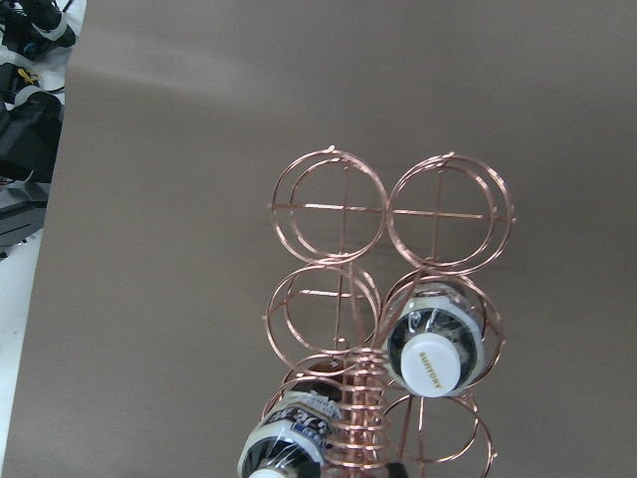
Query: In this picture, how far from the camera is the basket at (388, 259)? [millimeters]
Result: 529 millimeters
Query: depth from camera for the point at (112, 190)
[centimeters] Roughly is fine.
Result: 56 centimeters
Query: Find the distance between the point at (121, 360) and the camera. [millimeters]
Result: 565 millimeters
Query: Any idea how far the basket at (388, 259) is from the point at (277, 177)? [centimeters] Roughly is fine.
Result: 16 centimeters
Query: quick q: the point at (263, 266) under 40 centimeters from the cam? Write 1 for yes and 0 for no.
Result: 0
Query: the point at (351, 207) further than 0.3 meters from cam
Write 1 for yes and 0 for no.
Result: 1
